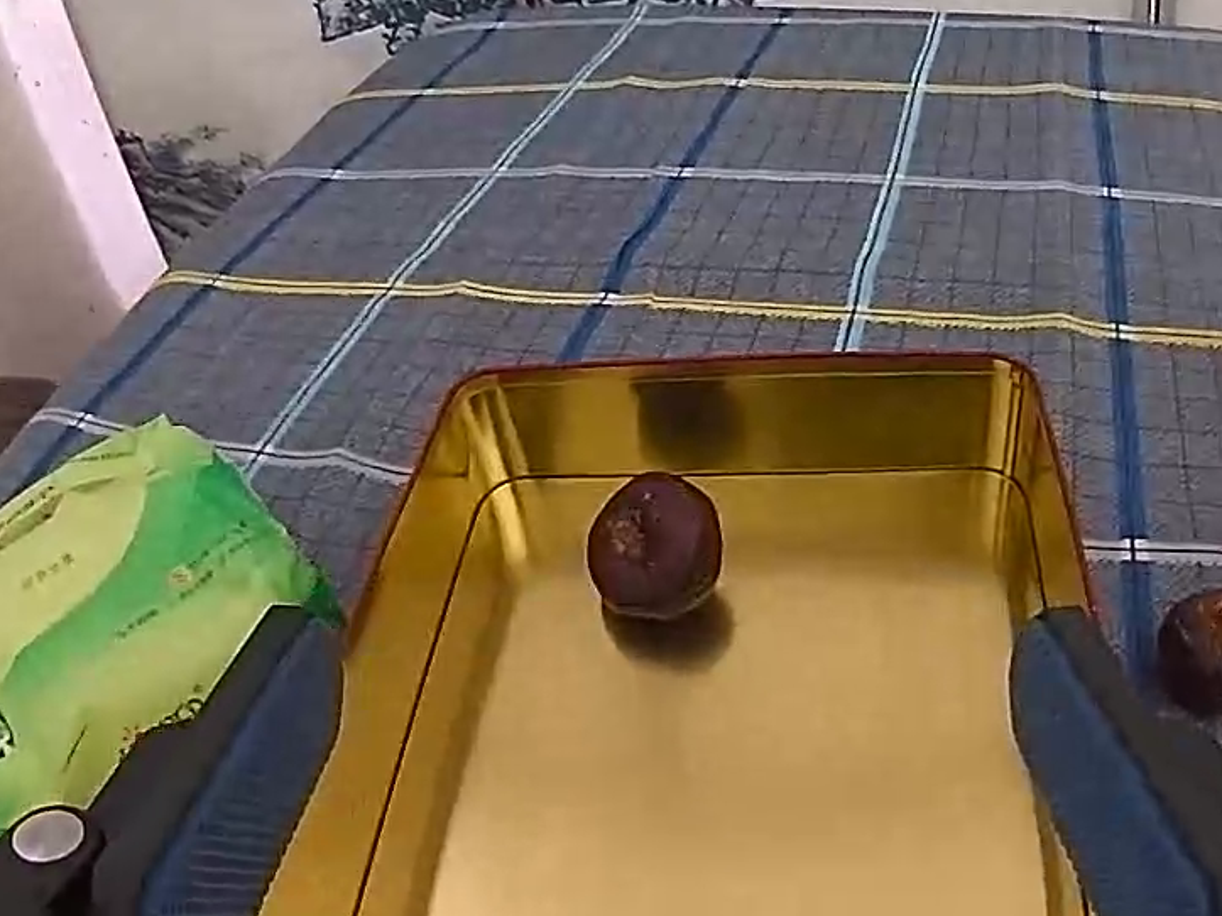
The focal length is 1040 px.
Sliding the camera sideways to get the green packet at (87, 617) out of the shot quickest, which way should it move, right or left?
Right
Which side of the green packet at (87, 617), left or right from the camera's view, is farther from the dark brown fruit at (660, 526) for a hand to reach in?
Left
